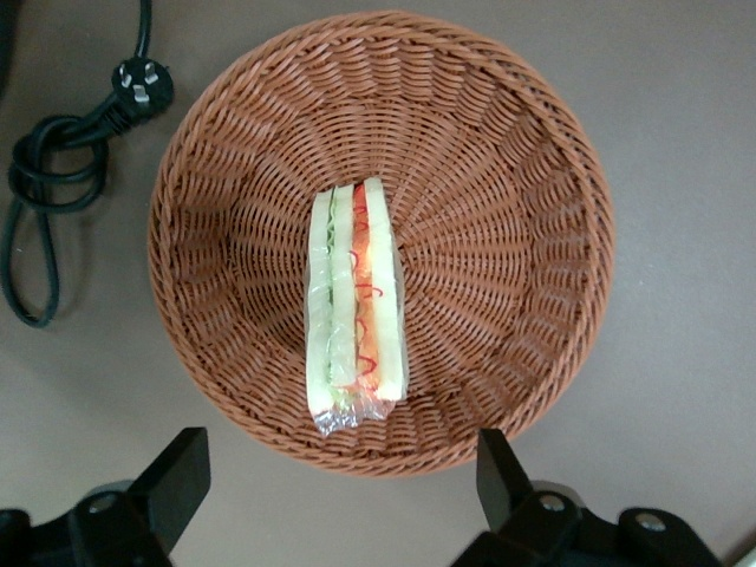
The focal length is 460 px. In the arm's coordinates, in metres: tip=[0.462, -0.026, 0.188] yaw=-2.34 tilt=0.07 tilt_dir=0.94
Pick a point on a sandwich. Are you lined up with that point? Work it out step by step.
Sandwich: pixel (353, 305)
Spot straight below the gripper: (365, 371)
Gap right in the image: about -0.009 m
Gap up in the image: about 0.028 m
Image right, in the arm's axes = (cos(yaw), sin(yaw)) = (cos(-2.34), sin(-2.34)) = (-0.696, -0.718)
Image up, in the arm's axes = (-sin(yaw), cos(yaw)) = (0.718, -0.696)
Move = gap right * image right + gap up * image up = -0.009 * (-0.696, -0.718) + 0.028 * (0.718, -0.696) = (0.026, -0.013) m
Goal = tip + move = (0.462, -0.026) + (0.026, -0.013) = (0.488, -0.039) m
Length of the move = sqrt(0.026^2 + (-0.013)^2) = 0.029 m
Lined up (within 0.02 m)? 0.029 >= 0.02, so no
